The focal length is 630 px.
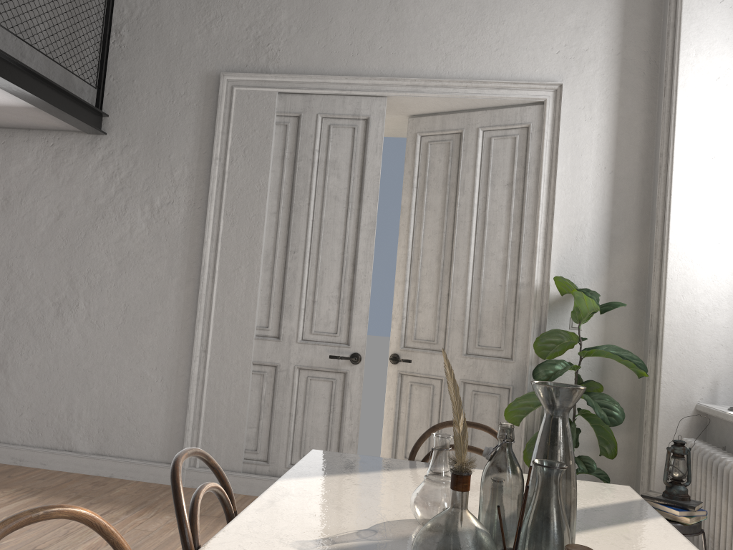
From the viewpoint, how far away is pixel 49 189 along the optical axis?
471cm

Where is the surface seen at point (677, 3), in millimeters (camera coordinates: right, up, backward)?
(1907, 1699, -3893)

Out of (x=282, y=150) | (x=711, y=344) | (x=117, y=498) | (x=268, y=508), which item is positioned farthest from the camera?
(x=282, y=150)

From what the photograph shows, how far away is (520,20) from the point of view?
4.32 m

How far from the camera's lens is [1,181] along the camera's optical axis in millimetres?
4773

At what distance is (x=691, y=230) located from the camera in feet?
12.2

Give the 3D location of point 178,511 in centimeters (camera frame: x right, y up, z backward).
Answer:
(-40, -49, -134)

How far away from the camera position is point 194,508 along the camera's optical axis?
1.41 metres

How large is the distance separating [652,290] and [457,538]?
3.21 metres

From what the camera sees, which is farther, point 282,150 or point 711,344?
point 282,150

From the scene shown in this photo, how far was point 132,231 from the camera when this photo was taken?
15.1 ft

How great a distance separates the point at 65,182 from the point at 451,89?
9.49 ft

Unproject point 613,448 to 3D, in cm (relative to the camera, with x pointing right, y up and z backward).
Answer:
(146, -99, -375)

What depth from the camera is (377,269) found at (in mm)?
46017

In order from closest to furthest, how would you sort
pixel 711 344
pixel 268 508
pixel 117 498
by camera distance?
pixel 268 508
pixel 711 344
pixel 117 498

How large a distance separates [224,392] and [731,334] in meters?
3.22

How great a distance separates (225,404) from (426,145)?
237cm

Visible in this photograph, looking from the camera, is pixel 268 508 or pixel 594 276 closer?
pixel 268 508

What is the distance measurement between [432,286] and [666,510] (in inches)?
88.6

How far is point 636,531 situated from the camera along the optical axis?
164 cm

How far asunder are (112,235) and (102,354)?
86 cm

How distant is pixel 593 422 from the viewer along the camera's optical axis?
3.77m

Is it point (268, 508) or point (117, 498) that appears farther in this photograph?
point (117, 498)
